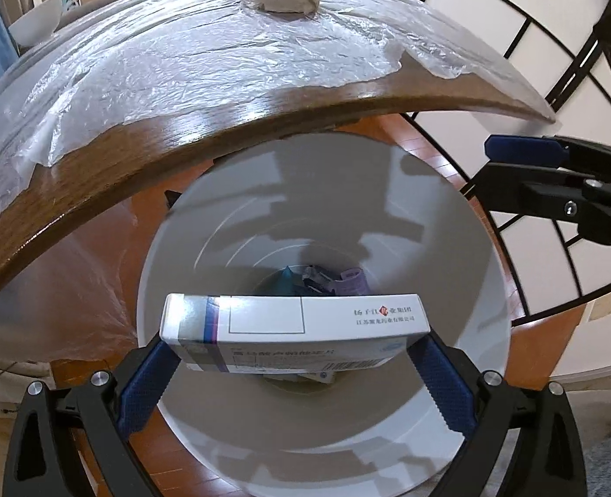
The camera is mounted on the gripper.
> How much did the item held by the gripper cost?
I can't tell its price from the photo.
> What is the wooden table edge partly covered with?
Clear plastic sheeting.
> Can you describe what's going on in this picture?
A gripper is holding a small white box with Chinese writing over a round white bin, beside a wooden table covered in clear plastic.
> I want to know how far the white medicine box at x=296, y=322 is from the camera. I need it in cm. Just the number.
8.1
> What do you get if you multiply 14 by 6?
14 times 6 is 84.
